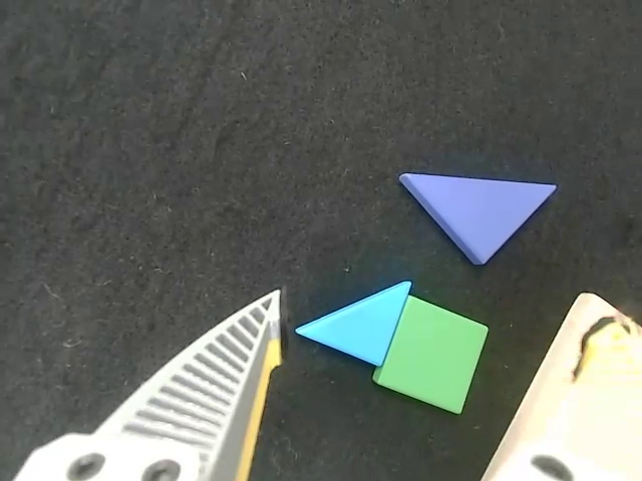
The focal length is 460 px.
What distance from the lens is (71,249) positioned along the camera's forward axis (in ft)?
0.53

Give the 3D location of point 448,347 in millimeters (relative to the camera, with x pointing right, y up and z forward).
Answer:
(52, -42, 170)

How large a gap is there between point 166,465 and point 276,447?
0.340ft

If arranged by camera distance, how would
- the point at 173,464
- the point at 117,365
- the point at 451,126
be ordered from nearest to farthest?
the point at 173,464
the point at 117,365
the point at 451,126

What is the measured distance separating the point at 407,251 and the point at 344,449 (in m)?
0.08

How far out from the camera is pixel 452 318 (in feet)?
0.56

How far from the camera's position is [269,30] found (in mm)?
178

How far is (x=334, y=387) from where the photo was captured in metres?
0.17

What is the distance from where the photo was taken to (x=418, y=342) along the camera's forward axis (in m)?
0.17

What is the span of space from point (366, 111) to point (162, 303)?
107mm

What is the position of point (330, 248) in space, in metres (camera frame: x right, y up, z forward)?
(0.008, -0.005, 0.175)

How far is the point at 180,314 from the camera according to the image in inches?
6.48

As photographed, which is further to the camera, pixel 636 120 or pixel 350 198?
pixel 636 120

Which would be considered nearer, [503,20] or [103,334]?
[103,334]

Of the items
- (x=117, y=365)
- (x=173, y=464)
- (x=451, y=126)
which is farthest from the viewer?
(x=451, y=126)

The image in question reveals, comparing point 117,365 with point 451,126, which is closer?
point 117,365

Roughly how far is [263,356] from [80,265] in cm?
9.1

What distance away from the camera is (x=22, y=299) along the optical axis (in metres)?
0.16

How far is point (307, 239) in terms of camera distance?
0.17 meters

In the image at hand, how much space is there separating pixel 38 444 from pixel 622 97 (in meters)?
0.27

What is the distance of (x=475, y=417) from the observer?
0.18 m

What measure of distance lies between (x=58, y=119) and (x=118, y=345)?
8.3cm

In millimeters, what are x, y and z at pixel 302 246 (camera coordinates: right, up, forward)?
(-3, -4, 174)
